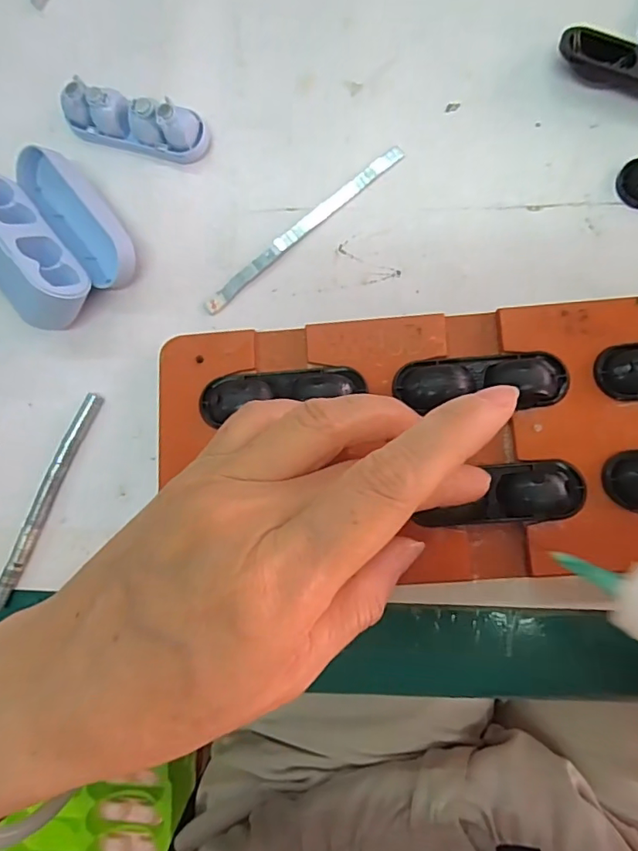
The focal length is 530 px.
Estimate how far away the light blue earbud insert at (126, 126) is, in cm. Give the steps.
Endpoints: (60, 102), (210, 140)
Real size ~ 6.4 cm
Size in the image = sqrt((210 - 60)**2 + (140 - 102)**2) = 155 px
Depth = focal length * real size / size in the image = 530 * 6.4 / 155 = 21.9 cm
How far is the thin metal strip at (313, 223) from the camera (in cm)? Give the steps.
Endpoints: (206, 310), (398, 148)
Real size ~ 10.3 cm
Size in the image = sqrt((398 - 206)**2 + (310 - 148)**2) = 251 px
Depth = focal length * real size / size in the image = 530 * 10.3 / 251 = 21.7 cm
